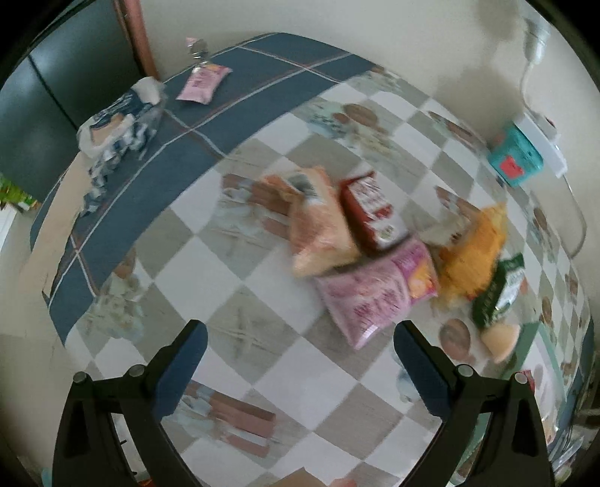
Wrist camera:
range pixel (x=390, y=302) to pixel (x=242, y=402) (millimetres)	146
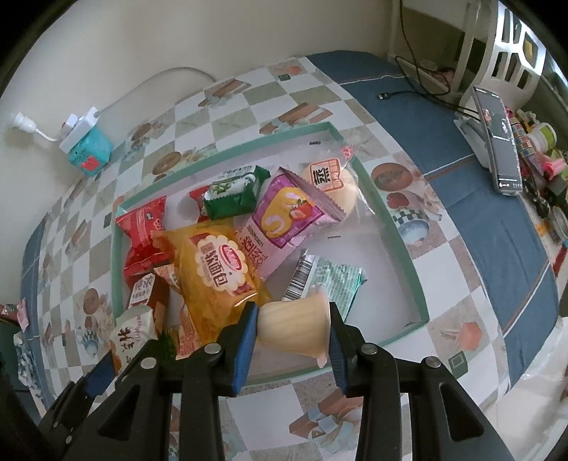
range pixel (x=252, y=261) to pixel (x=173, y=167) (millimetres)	217
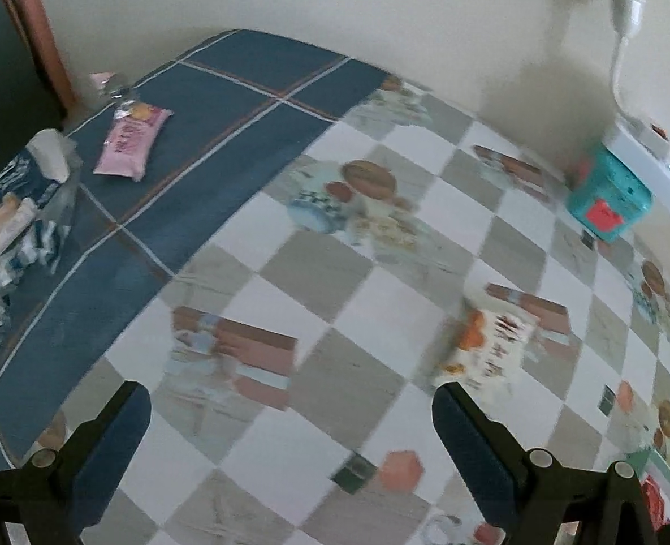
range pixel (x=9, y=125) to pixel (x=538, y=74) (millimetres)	1324
